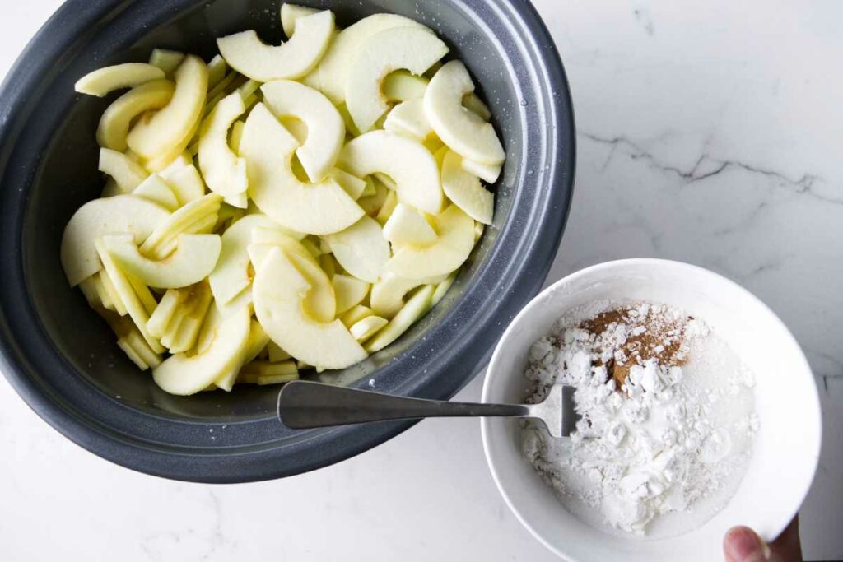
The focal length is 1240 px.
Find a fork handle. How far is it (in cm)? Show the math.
Pixel: (370, 406)
Opposite edges: (278, 405), (528, 411)
Size in the image = √((528 - 278)² + (411 - 405)²) = 250 px
Real size ≈ 11.4 cm
Distance = focal length · real size / size in the image = 1240 · 11.4 / 250 = 56.5 cm
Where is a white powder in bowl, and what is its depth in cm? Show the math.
Pixel: (642, 418)
Opposite edges: (592, 304), (691, 527)
Size in the image = √((691 - 592)² + (527 - 304)²) = 244 px
Real size ≈ 11.8 cm
Distance = focal length · real size / size in the image = 1240 · 11.8 / 244 = 60.0 cm
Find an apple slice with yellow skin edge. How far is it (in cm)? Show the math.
Pixel: (284, 183)
Opposite edges: (244, 129), (335, 232)
Size in the image = √((335 - 244)² + (232 - 129)²) = 137 px
Real size ≈ 7.0 cm
Distance = focal length · real size / size in the image = 1240 · 7.0 / 137 = 63.4 cm
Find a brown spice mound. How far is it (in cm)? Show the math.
Pixel: (640, 339)
Opposite edges: (579, 326), (682, 342)
Size in the image = √((682 - 579)² + (342 - 326)²) = 104 px
Real size ≈ 5.1 cm
Distance = focal length · real size / size in the image = 1240 · 5.1 / 104 = 60.8 cm
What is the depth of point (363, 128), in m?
0.647
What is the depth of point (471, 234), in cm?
63.4
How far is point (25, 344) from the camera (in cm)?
60.6
